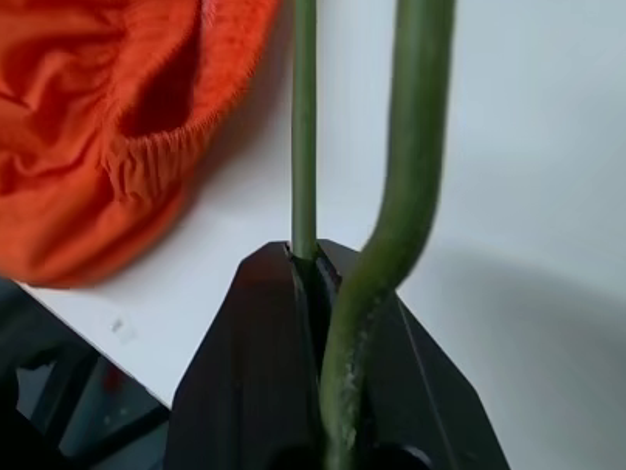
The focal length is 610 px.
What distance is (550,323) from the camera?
14.6cm

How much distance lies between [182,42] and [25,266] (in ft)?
0.258

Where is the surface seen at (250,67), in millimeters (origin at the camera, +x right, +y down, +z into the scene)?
(-17, -45, 162)

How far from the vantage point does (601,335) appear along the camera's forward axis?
14.2cm

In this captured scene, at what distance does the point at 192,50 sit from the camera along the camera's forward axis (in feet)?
0.567

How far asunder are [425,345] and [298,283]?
1.8cm

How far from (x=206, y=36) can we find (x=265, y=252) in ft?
0.329

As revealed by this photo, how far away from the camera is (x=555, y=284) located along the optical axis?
146 millimetres

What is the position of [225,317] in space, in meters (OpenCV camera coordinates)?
(-0.010, 0.010, 0.073)

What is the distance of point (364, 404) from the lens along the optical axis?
0.064m

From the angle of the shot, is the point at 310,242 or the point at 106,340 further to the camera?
the point at 106,340

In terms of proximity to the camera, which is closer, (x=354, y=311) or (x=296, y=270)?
(x=354, y=311)

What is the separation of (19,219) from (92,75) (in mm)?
47

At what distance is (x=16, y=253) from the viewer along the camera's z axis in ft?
0.552

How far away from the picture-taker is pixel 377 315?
0.065 meters

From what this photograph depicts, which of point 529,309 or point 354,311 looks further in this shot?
point 529,309

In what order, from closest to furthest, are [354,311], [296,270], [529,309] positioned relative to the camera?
[354,311], [296,270], [529,309]

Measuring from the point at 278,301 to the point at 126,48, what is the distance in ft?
0.413

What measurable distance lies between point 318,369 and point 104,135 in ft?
0.395

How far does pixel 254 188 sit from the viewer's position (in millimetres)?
173

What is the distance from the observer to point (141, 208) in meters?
0.169

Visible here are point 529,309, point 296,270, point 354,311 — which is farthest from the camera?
point 529,309

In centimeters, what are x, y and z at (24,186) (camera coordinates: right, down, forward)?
(-8.4, -1.4, 17.0)
